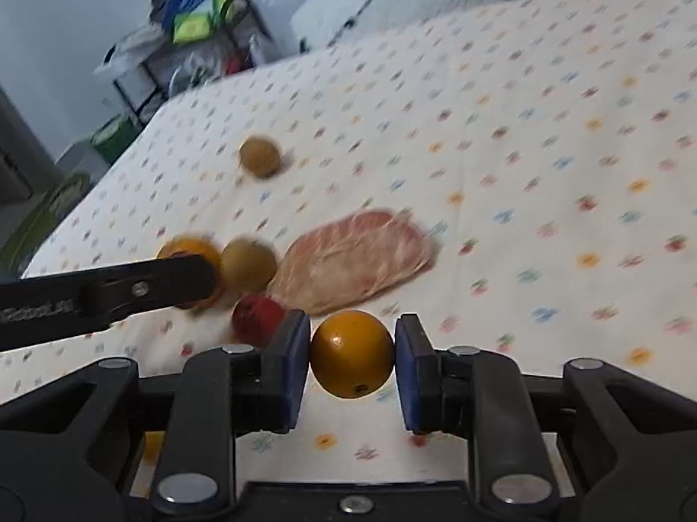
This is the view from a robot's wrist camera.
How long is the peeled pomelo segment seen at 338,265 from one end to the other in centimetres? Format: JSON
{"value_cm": 7.3}
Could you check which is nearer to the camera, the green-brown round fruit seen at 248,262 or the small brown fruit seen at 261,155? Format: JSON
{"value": "green-brown round fruit"}
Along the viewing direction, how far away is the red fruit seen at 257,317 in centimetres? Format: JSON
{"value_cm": 24.0}
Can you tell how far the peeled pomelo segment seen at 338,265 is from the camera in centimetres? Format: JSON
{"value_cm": 24.8}
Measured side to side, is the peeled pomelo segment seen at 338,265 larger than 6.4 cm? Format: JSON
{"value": false}
